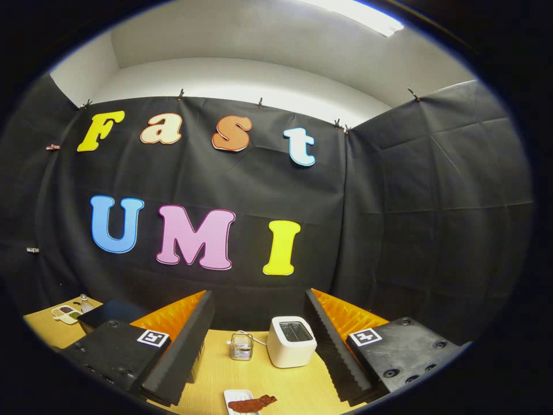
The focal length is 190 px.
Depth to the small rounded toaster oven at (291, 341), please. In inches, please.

15.8 in

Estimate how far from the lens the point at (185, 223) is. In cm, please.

75.0 cm

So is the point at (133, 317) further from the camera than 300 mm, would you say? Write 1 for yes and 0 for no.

1

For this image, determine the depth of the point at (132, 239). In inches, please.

26.3 in

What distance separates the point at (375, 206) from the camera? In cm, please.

86.0 cm

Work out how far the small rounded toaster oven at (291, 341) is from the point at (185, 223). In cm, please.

66.7 cm

